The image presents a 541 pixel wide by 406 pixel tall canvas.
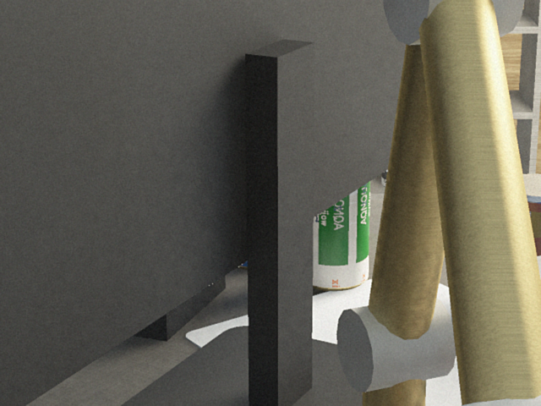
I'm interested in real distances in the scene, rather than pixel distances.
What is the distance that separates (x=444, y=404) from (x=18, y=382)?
394mm

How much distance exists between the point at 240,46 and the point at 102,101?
0.519 feet

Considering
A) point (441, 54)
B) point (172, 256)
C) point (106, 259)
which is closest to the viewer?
point (441, 54)

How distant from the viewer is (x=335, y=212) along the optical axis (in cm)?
117.1

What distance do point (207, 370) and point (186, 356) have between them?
56 mm

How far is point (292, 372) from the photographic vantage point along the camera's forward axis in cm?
95.7

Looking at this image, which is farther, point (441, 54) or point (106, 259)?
point (106, 259)

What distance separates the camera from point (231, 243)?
898mm

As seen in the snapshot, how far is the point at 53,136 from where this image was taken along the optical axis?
0.701m

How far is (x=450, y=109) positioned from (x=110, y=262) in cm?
24.0

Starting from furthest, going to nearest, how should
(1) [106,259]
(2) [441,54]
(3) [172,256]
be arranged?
(3) [172,256]
(1) [106,259]
(2) [441,54]

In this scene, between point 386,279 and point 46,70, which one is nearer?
point 46,70

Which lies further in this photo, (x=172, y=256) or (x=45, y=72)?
(x=172, y=256)

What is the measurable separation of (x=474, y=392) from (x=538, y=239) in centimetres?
60.7

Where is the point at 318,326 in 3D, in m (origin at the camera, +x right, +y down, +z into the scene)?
(0.042, 0.108, 1.126)

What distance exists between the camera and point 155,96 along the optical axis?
784 millimetres

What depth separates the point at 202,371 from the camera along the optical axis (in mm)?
1019

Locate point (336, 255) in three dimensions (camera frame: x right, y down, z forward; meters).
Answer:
(0.061, 0.048, 1.184)

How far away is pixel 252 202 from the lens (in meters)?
0.903

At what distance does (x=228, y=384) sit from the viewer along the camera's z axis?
0.998 meters

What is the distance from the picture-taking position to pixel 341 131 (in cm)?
103.3

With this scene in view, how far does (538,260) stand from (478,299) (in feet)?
1.384

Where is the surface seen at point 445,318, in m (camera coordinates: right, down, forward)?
(0.114, 0.075, 0.833)
